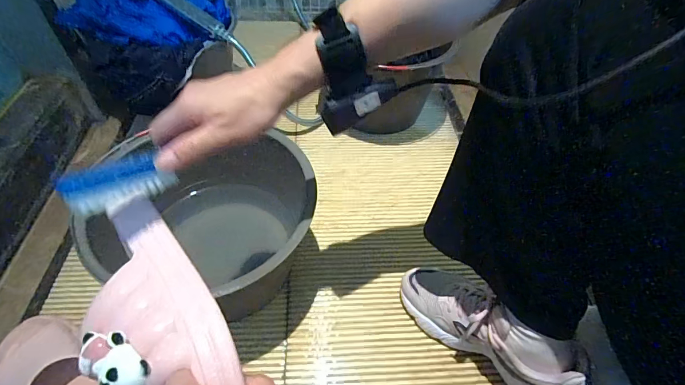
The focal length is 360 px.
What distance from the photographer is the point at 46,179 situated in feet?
2.023

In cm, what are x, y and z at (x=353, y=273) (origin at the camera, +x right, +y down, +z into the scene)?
(1.7, 12.5, 56.2)

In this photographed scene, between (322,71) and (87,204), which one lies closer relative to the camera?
(87,204)

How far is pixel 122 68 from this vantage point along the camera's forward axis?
0.570m

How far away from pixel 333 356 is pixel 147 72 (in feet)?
1.703

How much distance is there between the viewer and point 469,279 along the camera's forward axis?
0.503m

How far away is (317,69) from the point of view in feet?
0.951

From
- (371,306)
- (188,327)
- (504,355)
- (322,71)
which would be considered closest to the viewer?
(188,327)

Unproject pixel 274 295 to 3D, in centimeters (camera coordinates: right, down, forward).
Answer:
(-10.0, 15.1, 53.0)

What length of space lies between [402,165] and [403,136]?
87mm

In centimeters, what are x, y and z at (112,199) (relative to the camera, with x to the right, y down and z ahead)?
(-16.5, 0.5, 26.0)

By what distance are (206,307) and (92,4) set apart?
2.047 feet

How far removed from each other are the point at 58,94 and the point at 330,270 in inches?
23.68

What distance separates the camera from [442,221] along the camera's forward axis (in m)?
0.422

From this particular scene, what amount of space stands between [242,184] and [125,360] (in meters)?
0.377

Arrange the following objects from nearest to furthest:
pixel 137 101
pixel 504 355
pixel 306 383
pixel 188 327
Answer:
1. pixel 188 327
2. pixel 504 355
3. pixel 306 383
4. pixel 137 101

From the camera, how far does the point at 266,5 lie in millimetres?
1037

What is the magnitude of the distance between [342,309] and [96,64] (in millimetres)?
534

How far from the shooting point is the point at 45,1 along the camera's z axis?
1.972 feet

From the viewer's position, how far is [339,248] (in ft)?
1.930

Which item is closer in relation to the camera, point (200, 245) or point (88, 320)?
point (88, 320)

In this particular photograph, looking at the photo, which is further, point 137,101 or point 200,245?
point 137,101

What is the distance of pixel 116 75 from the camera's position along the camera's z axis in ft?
1.879
